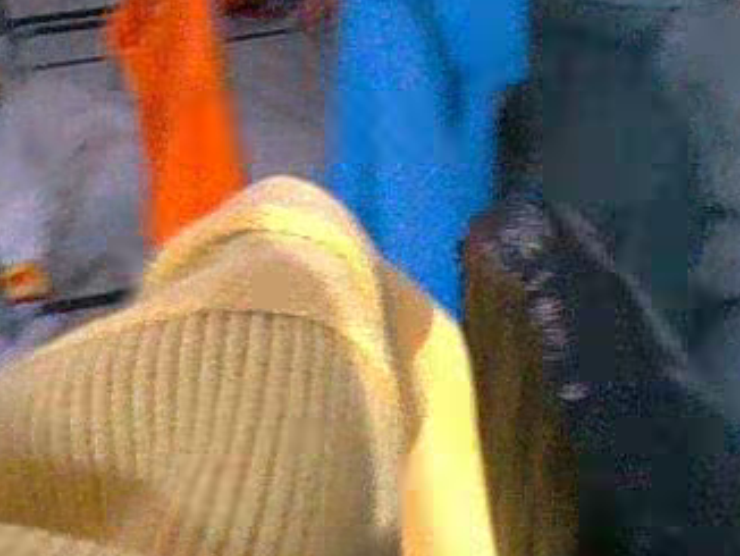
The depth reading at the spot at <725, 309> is 757 mm.
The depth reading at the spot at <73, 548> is 65 mm.
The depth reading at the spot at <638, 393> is 67 mm.
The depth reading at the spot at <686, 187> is 773 mm.
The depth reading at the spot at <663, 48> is 792 mm.
